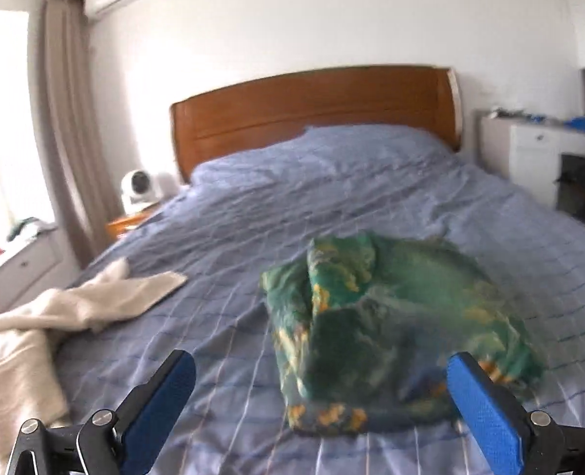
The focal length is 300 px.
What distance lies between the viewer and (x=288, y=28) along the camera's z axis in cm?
154.5

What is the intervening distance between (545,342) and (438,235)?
38.4cm

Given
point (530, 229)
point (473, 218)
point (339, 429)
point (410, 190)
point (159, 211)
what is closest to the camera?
point (339, 429)

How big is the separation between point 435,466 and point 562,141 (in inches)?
76.07

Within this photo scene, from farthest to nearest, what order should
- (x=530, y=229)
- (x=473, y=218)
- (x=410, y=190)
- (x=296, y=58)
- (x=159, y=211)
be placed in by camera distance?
(x=296, y=58) > (x=159, y=211) > (x=410, y=190) > (x=473, y=218) > (x=530, y=229)

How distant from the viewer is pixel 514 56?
1380 millimetres

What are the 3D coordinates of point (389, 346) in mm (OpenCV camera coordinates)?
(70, 78, 200)

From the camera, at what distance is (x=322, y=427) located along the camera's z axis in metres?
0.223

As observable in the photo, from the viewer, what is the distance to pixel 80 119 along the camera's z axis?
1659 mm

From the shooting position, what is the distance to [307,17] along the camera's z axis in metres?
1.504

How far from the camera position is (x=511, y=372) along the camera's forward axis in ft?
0.598

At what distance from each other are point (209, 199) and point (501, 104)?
1.924 metres

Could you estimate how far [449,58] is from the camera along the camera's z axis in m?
1.487

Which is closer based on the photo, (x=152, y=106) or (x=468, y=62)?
(x=468, y=62)

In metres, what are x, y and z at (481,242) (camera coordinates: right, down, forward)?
(0.394, 0.002, 0.543)

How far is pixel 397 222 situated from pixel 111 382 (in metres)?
0.688

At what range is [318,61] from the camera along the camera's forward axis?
160.7 centimetres

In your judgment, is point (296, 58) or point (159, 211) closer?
point (159, 211)

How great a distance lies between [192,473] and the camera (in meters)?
0.212

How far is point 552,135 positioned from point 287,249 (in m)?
1.694

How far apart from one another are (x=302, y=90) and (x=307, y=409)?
1.692 meters

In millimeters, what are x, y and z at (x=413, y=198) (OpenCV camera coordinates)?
(364, -124, 863)

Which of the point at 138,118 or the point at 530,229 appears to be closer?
the point at 530,229
